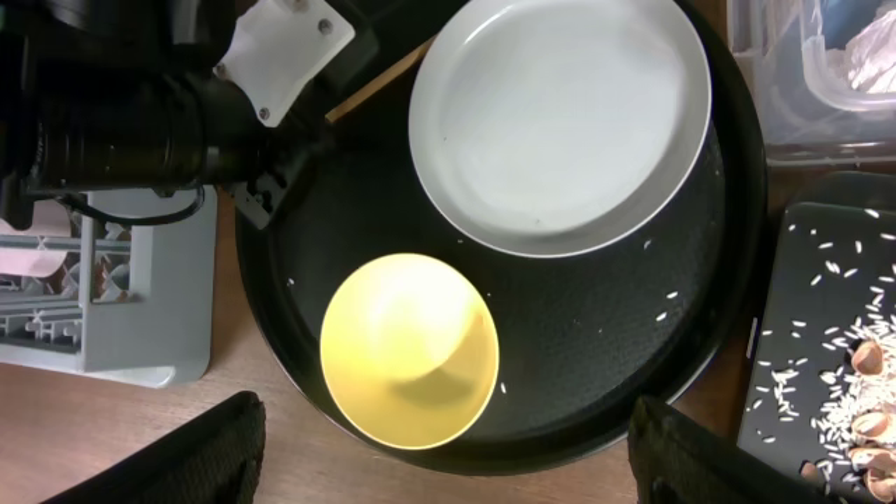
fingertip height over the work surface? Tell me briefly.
The tips are 219 millimetres up.

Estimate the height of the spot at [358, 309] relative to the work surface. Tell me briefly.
It's 28 millimetres up.

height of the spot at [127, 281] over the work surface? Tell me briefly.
It's 66 millimetres up.

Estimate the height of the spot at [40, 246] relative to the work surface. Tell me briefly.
It's 51 millimetres up.

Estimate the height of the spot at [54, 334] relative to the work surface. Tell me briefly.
It's 24 millimetres up.

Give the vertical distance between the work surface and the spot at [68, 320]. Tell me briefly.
Its height is 23 millimetres.

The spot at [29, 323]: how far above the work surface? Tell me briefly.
Its height is 24 millimetres.

